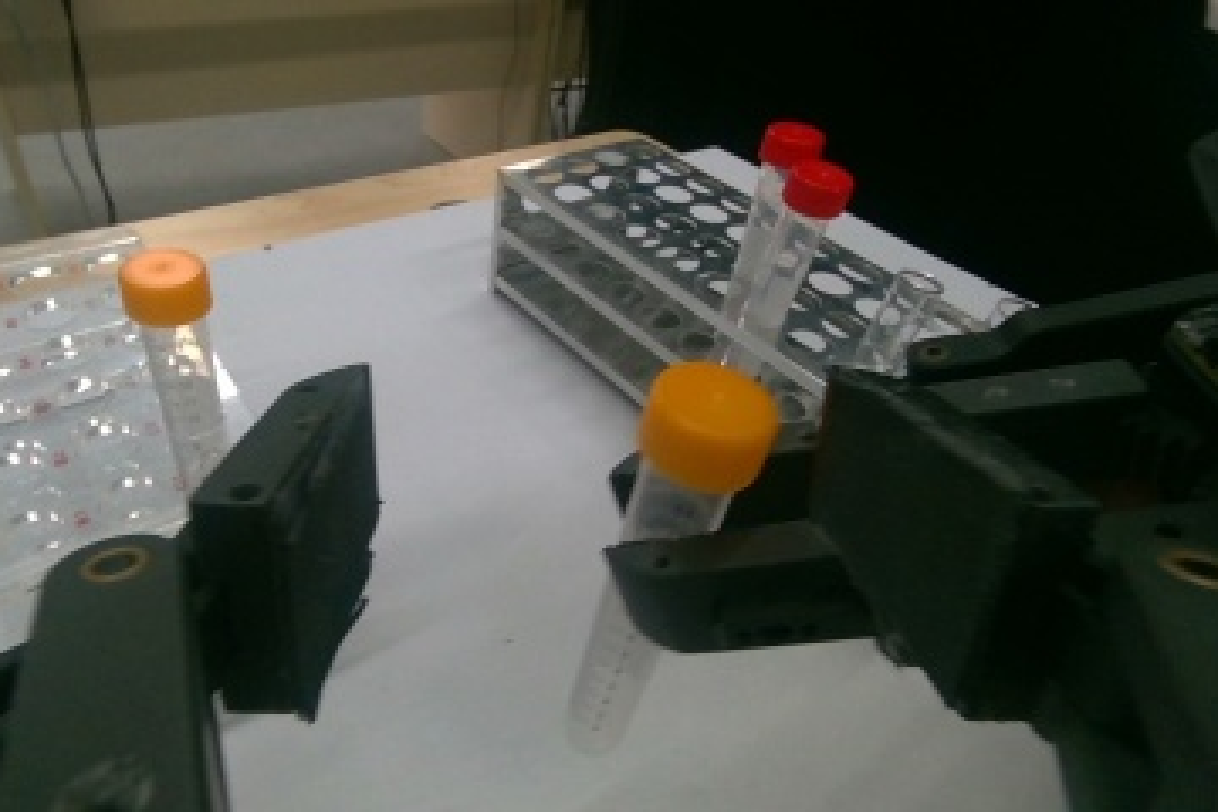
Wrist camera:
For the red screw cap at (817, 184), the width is 0.020 metres.
